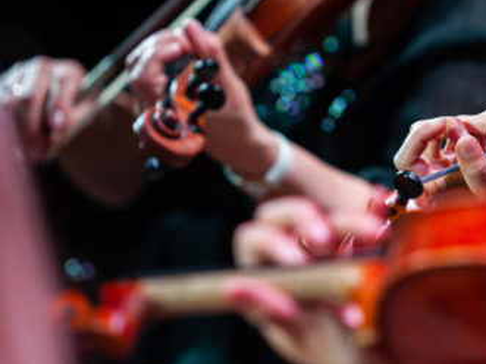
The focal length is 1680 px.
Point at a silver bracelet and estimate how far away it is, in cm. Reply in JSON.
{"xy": [269, 175], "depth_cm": 155.6}
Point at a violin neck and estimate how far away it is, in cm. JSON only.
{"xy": [222, 281], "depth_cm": 104.4}
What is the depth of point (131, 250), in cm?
192.1
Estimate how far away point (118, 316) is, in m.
1.047
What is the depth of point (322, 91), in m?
1.647
